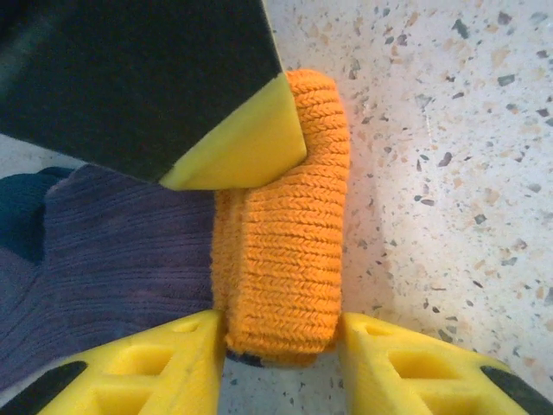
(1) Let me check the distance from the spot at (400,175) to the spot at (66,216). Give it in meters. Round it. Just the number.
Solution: 0.14
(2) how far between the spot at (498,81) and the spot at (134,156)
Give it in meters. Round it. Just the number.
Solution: 0.09
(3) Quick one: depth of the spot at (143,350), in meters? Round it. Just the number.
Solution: 0.07
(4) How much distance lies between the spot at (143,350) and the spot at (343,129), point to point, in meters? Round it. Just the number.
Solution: 0.07
